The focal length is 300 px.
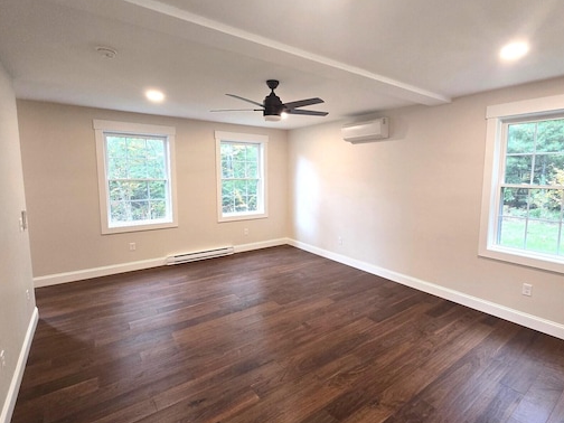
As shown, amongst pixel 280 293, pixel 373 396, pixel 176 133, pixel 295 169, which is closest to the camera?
pixel 373 396

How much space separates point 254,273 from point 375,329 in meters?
2.15

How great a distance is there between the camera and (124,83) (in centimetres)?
316

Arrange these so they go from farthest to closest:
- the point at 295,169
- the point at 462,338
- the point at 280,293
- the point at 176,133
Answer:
the point at 295,169, the point at 176,133, the point at 280,293, the point at 462,338

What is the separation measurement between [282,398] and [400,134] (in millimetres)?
3335

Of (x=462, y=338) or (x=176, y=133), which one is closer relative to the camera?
(x=462, y=338)

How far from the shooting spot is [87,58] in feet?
8.32

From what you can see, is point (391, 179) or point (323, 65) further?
point (391, 179)

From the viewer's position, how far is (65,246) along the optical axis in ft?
14.5

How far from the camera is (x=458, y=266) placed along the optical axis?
3.38 metres

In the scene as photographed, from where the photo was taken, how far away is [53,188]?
4.28 meters

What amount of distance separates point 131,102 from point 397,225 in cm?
382

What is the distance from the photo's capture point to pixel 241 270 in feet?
15.7

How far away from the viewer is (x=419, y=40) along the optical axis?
76.0 inches

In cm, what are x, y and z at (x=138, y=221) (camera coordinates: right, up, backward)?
(-221, -14, -499)

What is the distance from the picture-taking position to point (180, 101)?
12.6ft

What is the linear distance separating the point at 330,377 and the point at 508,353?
62.6 inches

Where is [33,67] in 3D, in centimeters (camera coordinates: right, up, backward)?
(-210, 123, -279)

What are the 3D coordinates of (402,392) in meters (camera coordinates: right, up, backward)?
(0.85, -1.27, -2.08)

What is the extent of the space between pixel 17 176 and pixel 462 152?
445 centimetres

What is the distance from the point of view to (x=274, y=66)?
2.52 m

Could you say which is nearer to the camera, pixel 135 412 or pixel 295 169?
pixel 135 412

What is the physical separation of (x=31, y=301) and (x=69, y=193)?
64.4 inches
